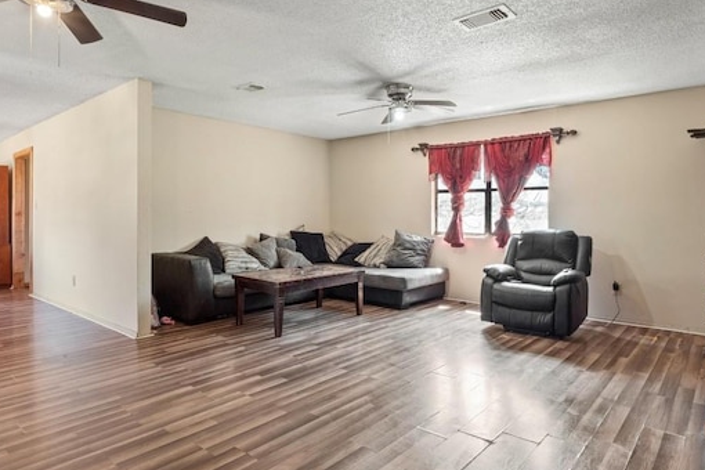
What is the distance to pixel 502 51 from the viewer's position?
3.46 meters

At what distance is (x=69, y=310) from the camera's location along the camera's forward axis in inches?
221

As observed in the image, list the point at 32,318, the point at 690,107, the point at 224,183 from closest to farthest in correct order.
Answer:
the point at 690,107
the point at 32,318
the point at 224,183

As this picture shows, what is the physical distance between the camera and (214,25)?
3.03m

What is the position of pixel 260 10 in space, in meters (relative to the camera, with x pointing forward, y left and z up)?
(2.78, 0.56, 1.37)

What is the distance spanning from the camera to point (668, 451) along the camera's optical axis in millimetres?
2232

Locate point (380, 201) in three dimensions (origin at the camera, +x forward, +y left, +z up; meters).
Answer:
(6.95, -0.44, 0.52)

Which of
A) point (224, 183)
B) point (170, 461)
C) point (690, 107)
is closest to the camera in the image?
point (170, 461)

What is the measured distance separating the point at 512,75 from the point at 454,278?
9.60 feet

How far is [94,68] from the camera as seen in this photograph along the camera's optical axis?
156 inches

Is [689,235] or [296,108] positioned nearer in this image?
[689,235]

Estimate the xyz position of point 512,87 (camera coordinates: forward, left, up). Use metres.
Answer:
(4.45, -1.58, 1.46)

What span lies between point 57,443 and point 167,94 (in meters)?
3.55

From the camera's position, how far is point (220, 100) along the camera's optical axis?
5.08 meters

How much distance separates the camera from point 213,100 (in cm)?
508

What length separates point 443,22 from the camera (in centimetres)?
293

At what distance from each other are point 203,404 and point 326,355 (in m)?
1.17

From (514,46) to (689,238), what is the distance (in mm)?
2747

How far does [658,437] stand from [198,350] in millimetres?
3348

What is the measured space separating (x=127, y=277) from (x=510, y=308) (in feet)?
12.2

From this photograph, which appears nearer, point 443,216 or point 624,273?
point 624,273

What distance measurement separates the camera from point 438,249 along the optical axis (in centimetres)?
629

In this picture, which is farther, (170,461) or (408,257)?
(408,257)
